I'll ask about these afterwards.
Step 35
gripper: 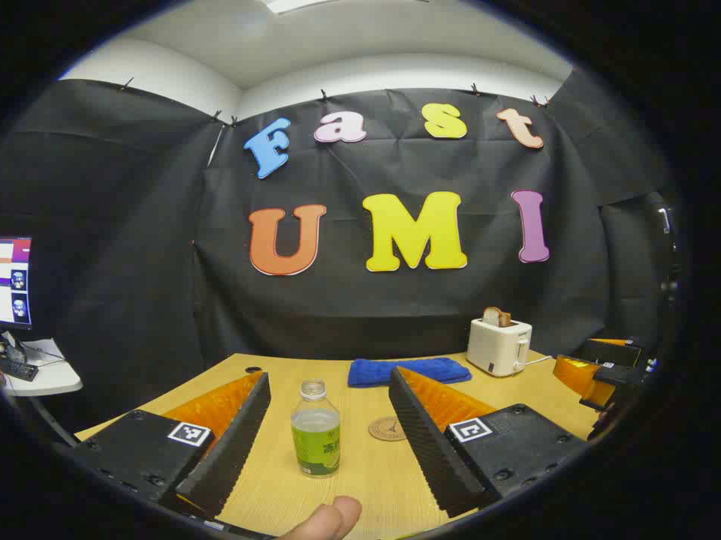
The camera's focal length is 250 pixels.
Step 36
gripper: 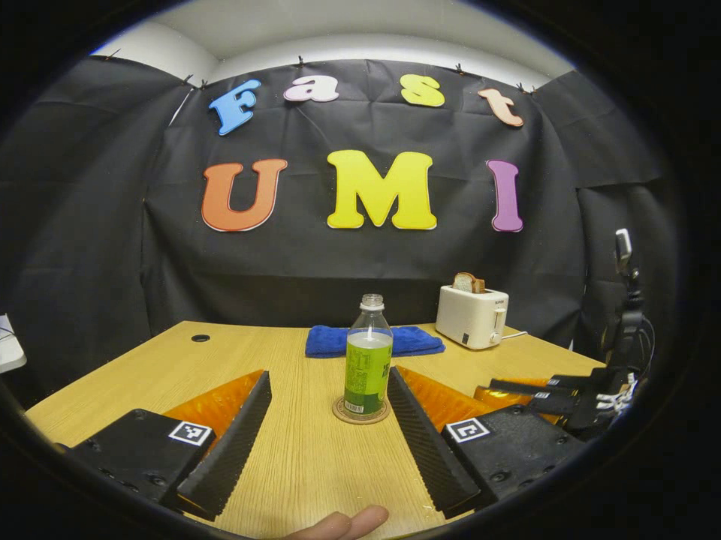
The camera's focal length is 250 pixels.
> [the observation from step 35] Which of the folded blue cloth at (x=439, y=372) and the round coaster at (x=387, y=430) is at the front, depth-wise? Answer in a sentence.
The nearer to the camera, of the folded blue cloth at (x=439, y=372) and the round coaster at (x=387, y=430), is the round coaster.
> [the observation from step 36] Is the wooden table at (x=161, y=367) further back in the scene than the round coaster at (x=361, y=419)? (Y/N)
Y.
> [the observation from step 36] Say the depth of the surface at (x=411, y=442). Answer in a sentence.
Along the camera's viewing axis, the surface at (x=411, y=442) is 0.087 metres out.
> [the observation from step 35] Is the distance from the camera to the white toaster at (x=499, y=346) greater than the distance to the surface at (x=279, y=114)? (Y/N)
N.
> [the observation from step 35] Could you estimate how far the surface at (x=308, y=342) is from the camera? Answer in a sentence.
The camera is separated from the surface at (x=308, y=342) by 0.738 metres.
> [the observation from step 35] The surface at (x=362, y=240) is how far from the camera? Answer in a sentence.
The distance from the camera to the surface at (x=362, y=240) comes out to 0.758 metres.
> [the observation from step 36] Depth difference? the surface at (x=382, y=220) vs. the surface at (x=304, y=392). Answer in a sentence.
The difference in camera distance, the surface at (x=382, y=220) minus the surface at (x=304, y=392), is 0.354 metres.
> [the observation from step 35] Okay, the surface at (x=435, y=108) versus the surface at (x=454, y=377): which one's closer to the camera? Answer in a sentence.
Depth-wise, of the surface at (x=435, y=108) and the surface at (x=454, y=377), the nearer is the surface at (x=454, y=377).
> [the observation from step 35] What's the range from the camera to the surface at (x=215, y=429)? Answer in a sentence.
The estimated depth of the surface at (x=215, y=429) from the camera is 0.065 metres.
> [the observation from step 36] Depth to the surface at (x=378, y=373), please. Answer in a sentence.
From the lens, the surface at (x=378, y=373) is about 0.269 metres away.
